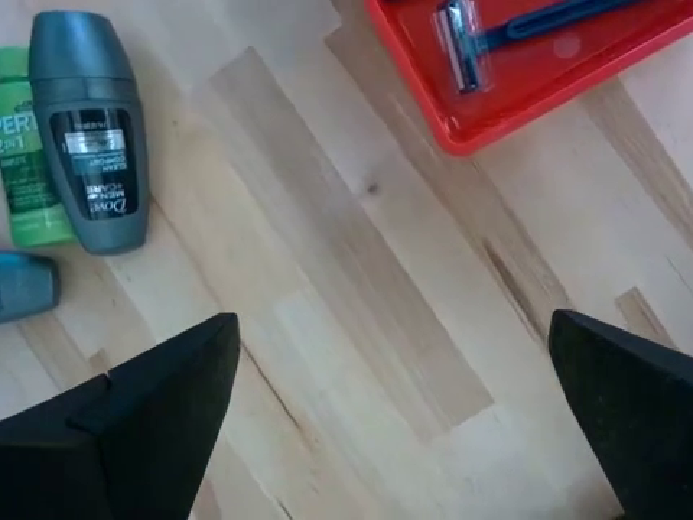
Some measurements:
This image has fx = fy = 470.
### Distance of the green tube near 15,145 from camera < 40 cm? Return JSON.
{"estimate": true}

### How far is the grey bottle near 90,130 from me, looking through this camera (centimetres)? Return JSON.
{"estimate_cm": 21.4}

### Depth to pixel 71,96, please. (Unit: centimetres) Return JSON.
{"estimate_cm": 20.8}

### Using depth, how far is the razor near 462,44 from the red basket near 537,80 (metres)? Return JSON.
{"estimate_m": 0.039}

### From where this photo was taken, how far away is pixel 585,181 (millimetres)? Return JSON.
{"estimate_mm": 214}

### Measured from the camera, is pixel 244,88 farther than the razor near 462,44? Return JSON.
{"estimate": true}

